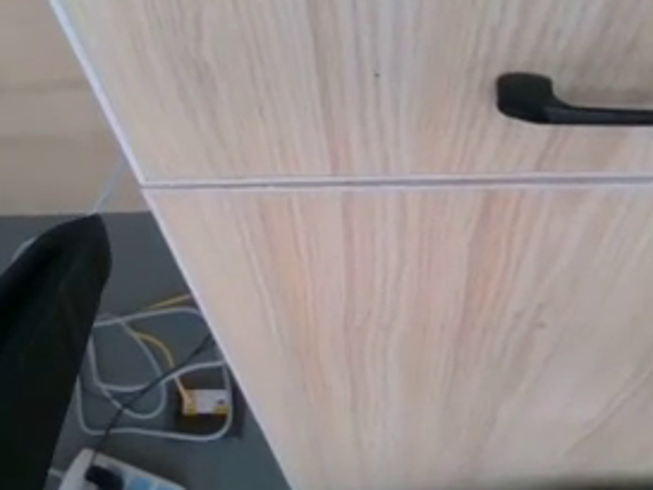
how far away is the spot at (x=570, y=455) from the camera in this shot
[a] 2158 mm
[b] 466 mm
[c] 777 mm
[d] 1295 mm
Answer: [c]
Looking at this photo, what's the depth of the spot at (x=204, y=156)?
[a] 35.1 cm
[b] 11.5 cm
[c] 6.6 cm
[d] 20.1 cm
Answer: [a]
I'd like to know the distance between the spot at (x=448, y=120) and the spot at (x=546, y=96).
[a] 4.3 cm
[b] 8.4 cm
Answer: [a]
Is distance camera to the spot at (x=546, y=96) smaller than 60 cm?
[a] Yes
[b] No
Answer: [a]
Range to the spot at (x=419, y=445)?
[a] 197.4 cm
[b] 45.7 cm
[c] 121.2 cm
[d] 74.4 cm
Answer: [d]
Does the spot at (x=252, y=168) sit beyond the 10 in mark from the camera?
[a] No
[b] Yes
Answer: [b]
